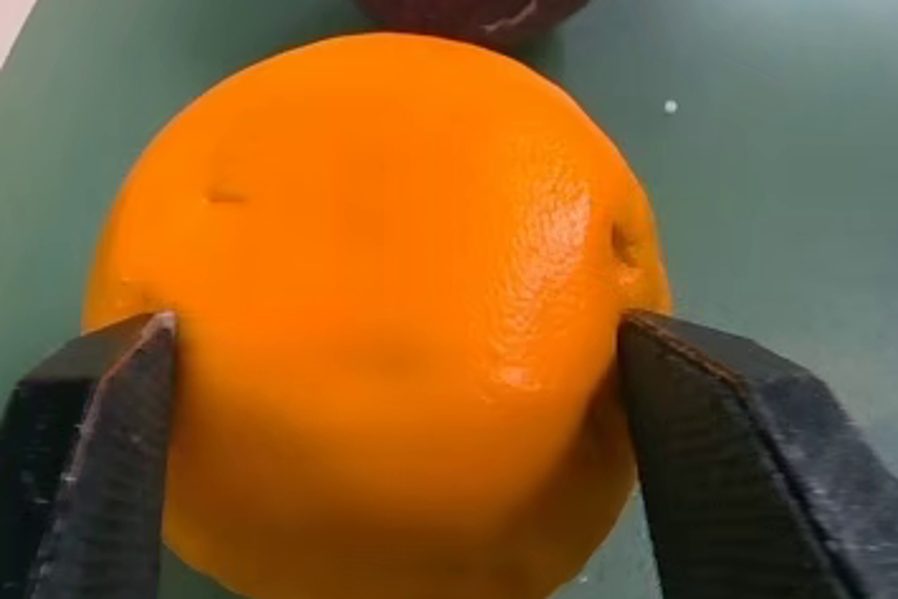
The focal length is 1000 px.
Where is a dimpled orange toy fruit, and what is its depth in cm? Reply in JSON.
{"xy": [380, 319], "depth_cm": 9.6}
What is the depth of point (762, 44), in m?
0.199
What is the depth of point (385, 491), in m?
0.094
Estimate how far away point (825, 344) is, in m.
0.160
